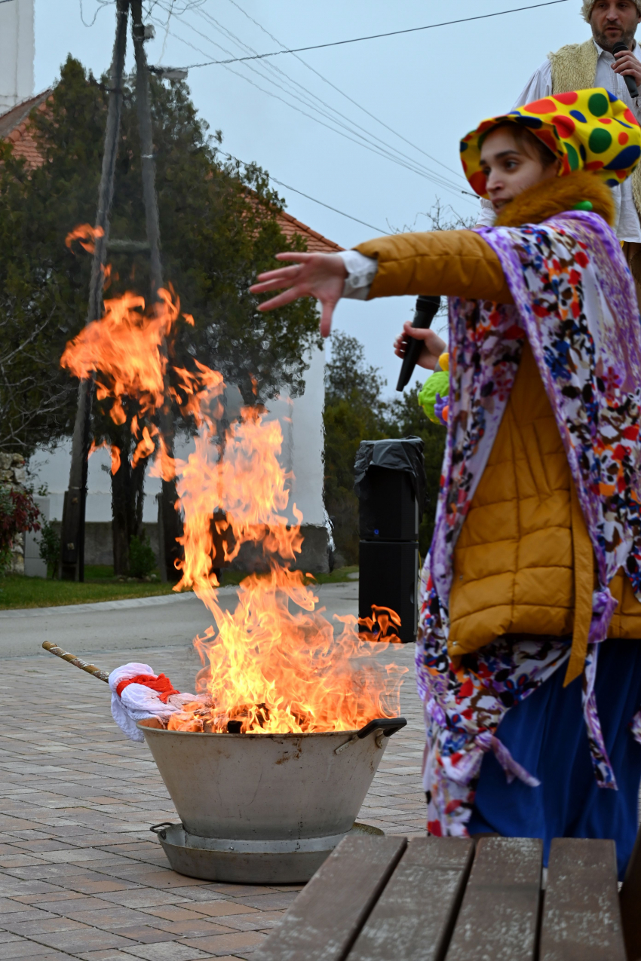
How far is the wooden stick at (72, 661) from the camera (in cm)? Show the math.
Edges: (42, 643), (108, 678)
Actual span ≈ 26.9 cm
Apparent span = √((108 - 42)² + (678 - 643)²) = 75 px
Focal length ≈ 1270 px
Distance = focal length × actual span / apparent span = 1270 × 26.9 / 75 = 455.5 cm
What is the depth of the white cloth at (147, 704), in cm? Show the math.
Edges: (134, 740), (196, 694)
Actual span ≈ 26.4 cm
Apparent span = √((196 - 134)² + (740 - 694)²) = 77 px
Distance = focal length × actual span / apparent span = 1270 × 26.4 / 77 = 435.4 cm
